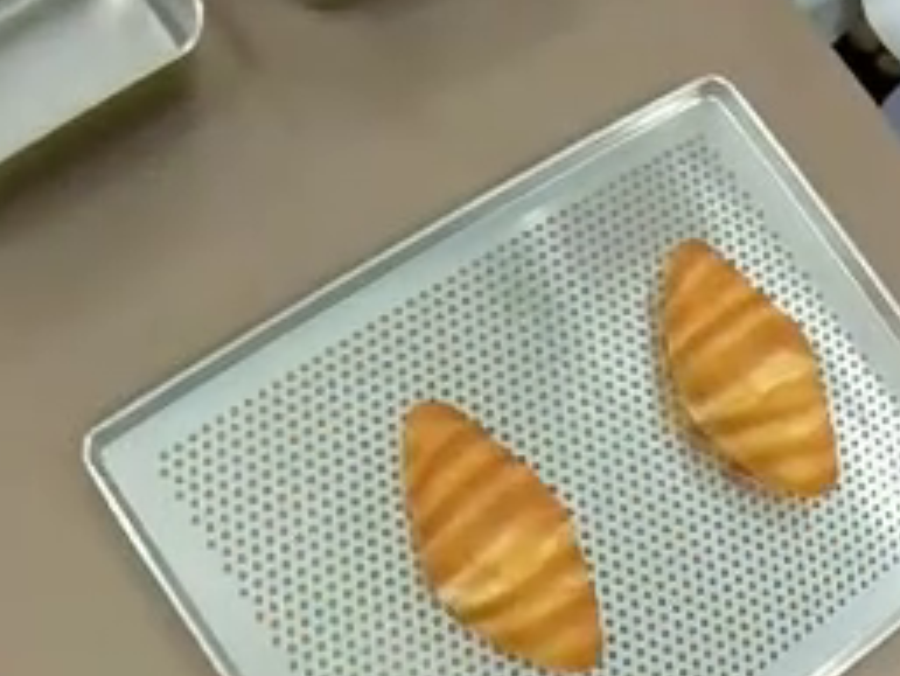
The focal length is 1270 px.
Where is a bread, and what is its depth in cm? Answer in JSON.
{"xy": [495, 537], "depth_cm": 57.3}
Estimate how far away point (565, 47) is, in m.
0.685
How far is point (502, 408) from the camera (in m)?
0.634
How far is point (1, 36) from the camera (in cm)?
61.6
